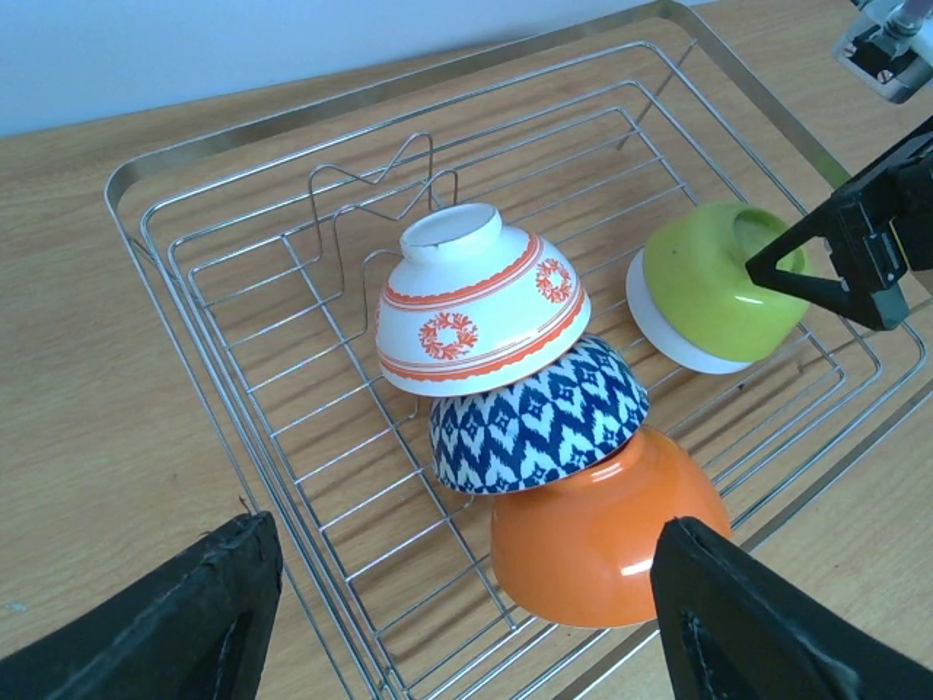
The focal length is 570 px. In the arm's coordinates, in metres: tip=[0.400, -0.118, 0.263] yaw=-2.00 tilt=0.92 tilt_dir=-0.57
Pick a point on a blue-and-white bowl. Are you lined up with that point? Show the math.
Blue-and-white bowl: pixel (526, 433)
Spot straight below the gripper: (381, 600)
Gap right in the image ≈ 0.050 m
Gap up in the image ≈ 0.063 m
Image right, in the arm's axes = (cos(yaw), sin(yaw)) = (cos(-2.00), sin(-2.00)) = (-0.416, -0.909)
Image up, in the arm's axes = (-sin(yaw), cos(yaw)) = (0.909, -0.416)
Move = gap right × image right + gap up × image up = 0.050 × (-0.416, -0.909) + 0.063 × (0.909, -0.416) = (0.036, -0.072) m
Goal = tip + move = (0.400, -0.118) + (0.036, -0.072) = (0.436, -0.190) m
Length of the move = √(0.036² + (-0.072)²) = 0.080 m
Lined up (within 0.02 m)? 0.080 ≥ 0.02, so no
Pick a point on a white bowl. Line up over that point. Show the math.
White bowl: pixel (484, 302)
Spot straight below the gripper: (381, 600)
Gap right in the image ≈ 0.028 m
Gap up in the image ≈ 0.114 m
Image right, in the arm's axes = (cos(yaw), sin(yaw)) = (cos(-2.00), sin(-2.00)) = (-0.416, -0.909)
Image up, in the arm's axes = (-sin(yaw), cos(yaw)) = (0.909, -0.416)
Move = gap right × image right + gap up × image up = 0.028 × (-0.416, -0.909) + 0.114 × (0.909, -0.416) = (0.092, -0.073) m
Goal = tip + move = (0.400, -0.118) + (0.092, -0.073) = (0.492, -0.191) m
Length of the move = √(0.092² + (-0.073)²) = 0.117 m
Lined up before moving (within 0.02 m)? 0.117 ≥ 0.02, so no
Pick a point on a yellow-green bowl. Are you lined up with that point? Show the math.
Yellow-green bowl: pixel (701, 288)
Spot straight below the gripper: (381, 600)
Gap right in the image ≈ 0.173 m
Gap up in the image ≈ 0.173 m
Image right, in the arm's axes = (cos(yaw), sin(yaw)) = (cos(-2.00), sin(-2.00)) = (-0.416, -0.909)
Image up, in the arm's axes = (-sin(yaw), cos(yaw)) = (0.909, -0.416)
Move = gap right × image right + gap up × image up = 0.173 × (-0.416, -0.909) + 0.173 × (0.909, -0.416) = (0.085, -0.229) m
Goal = tip + move = (0.400, -0.118) + (0.085, -0.229) = (0.485, -0.347) m
Length of the move = √(0.085² + (-0.229)²) = 0.244 m
Lined up (within 0.02 m)? 0.244 ≥ 0.02, so no
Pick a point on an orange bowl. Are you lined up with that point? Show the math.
Orange bowl: pixel (575, 540)
Spot straight below the gripper: (381, 600)
Gap right in the image ≈ 0.072 m
Gap up in the image ≈ 0.021 m
Image right, in the arm's axes = (cos(yaw), sin(yaw)) = (cos(-2.00), sin(-2.00)) = (-0.416, -0.909)
Image up, in the arm's axes = (-sin(yaw), cos(yaw)) = (0.909, -0.416)
Move = gap right × image right + gap up × image up = 0.072 × (-0.416, -0.909) + 0.021 × (0.909, -0.416) = (-0.011, -0.074) m
Goal = tip + move = (0.400, -0.118) + (-0.011, -0.074) = (0.389, -0.192) m
Length of the move = √((-0.011)² + (-0.074)²) = 0.075 m
Lined up (within 0.02 m)? 0.075 ≥ 0.02, so no
